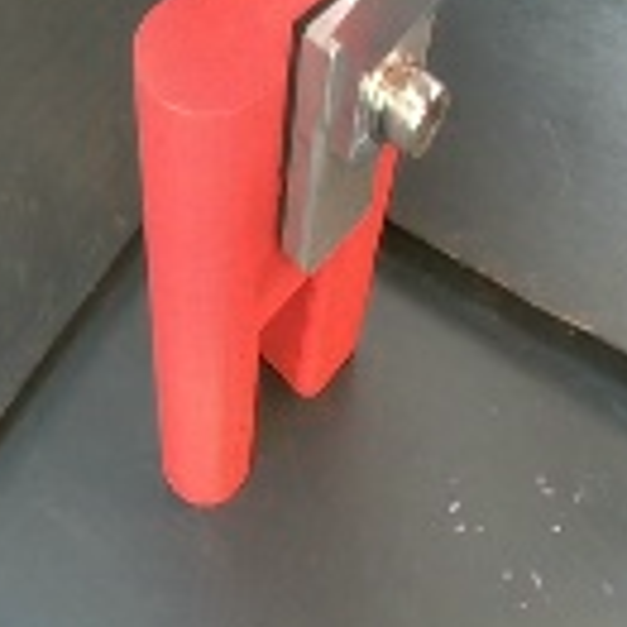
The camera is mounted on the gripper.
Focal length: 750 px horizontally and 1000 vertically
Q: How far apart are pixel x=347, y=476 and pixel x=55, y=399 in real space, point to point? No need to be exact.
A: approx. 8 cm
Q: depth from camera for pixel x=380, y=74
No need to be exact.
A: approx. 13 cm
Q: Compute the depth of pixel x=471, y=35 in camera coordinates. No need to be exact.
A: approx. 22 cm
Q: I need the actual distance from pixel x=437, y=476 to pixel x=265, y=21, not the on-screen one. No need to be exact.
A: approx. 11 cm
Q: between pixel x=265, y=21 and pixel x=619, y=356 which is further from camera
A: pixel x=619, y=356
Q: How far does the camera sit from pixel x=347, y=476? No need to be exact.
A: approx. 20 cm
